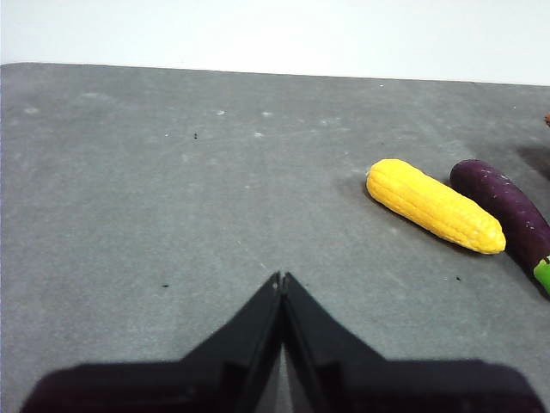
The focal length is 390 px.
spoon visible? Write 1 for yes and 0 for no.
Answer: 0
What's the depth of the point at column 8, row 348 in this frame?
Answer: 22.8 centimeters
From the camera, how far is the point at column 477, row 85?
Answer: 73.3 centimeters
